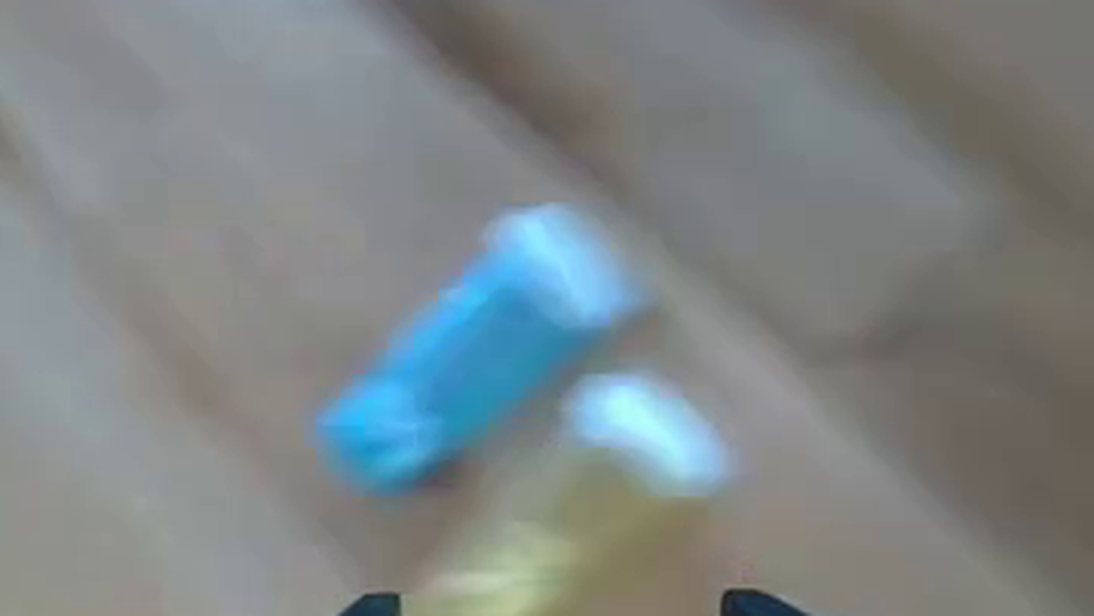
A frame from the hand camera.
[INFO] the blue bottle at (x=540, y=295) width across: 1 inch
[INFO] true length of the blue bottle at (x=540, y=295): 3 inches
